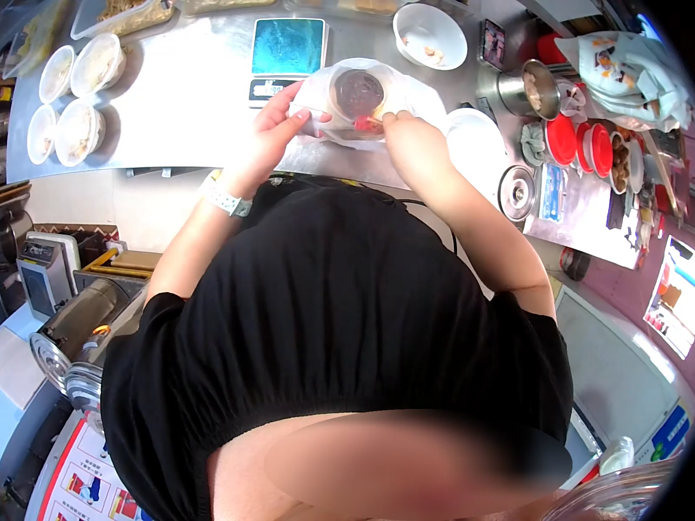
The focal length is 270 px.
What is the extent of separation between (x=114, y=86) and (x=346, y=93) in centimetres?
56.5

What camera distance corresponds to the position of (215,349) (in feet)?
0.532

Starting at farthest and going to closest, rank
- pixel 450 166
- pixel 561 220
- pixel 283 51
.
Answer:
pixel 561 220, pixel 283 51, pixel 450 166

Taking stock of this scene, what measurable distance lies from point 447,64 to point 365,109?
0.294 m

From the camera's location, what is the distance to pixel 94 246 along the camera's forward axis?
1.202 m

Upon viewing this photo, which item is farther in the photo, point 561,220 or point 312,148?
point 561,220

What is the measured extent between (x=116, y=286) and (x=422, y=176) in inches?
50.48

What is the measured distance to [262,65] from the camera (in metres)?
0.392

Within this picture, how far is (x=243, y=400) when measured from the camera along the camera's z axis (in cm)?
14.3

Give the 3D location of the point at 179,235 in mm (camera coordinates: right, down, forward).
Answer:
(-217, -34, 298)

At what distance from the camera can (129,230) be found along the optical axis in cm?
113.0

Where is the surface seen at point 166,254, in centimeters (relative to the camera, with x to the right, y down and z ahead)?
(-24.3, -0.8, 30.2)

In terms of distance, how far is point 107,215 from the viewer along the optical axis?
1076 millimetres

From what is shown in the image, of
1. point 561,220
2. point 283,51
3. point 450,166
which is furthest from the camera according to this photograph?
point 561,220

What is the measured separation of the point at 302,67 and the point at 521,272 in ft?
1.629

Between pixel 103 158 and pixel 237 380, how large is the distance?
0.676 metres

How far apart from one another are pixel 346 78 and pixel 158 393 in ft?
1.518

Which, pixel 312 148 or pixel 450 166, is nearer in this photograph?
pixel 450 166

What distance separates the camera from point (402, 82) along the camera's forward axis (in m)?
0.351

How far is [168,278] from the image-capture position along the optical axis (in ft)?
0.976

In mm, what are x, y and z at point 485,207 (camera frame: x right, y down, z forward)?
(174, -66, 297)

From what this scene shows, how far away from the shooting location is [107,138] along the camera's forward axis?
39.8cm
